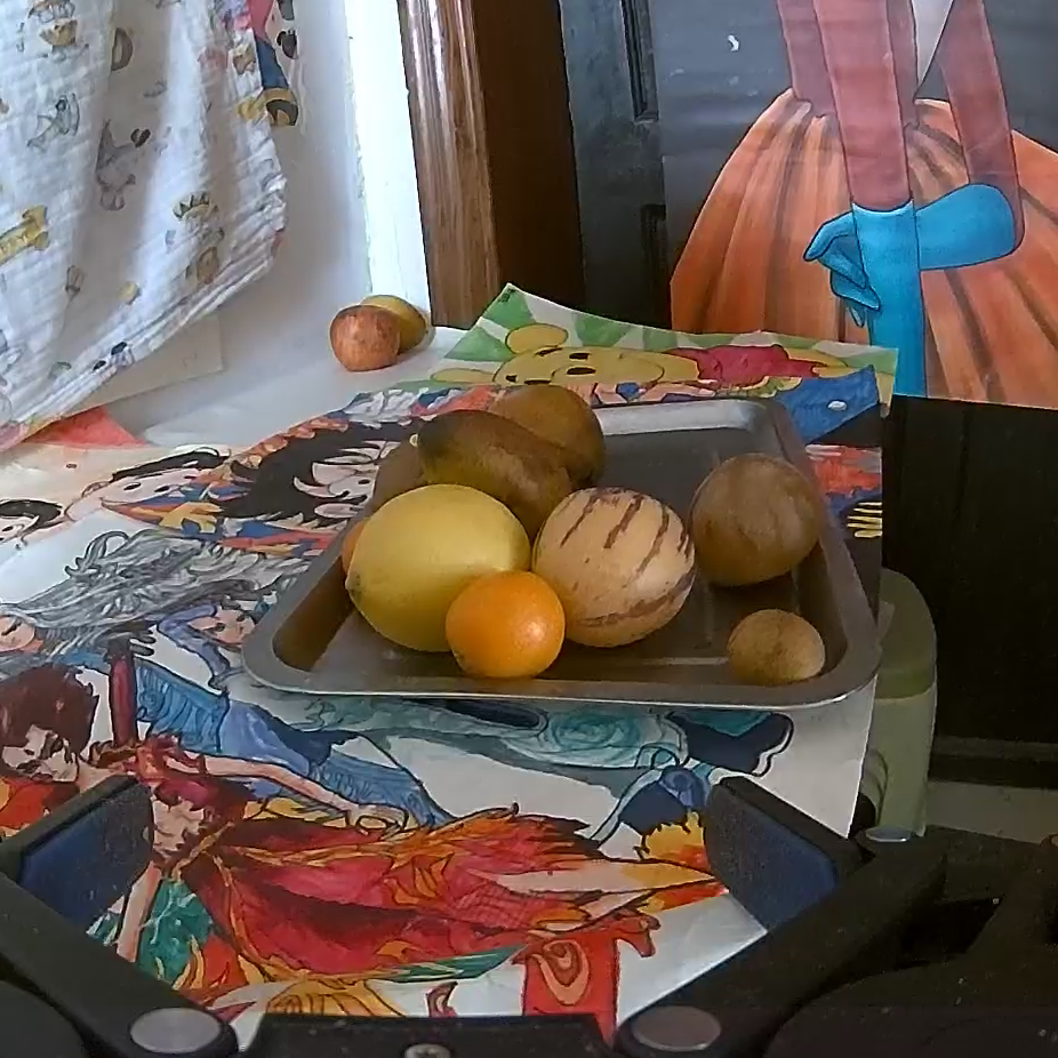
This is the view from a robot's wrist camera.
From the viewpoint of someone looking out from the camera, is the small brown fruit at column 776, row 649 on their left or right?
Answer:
right
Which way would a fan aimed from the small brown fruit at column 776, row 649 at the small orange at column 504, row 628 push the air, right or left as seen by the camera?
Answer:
left
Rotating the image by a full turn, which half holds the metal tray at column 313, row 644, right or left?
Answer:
left
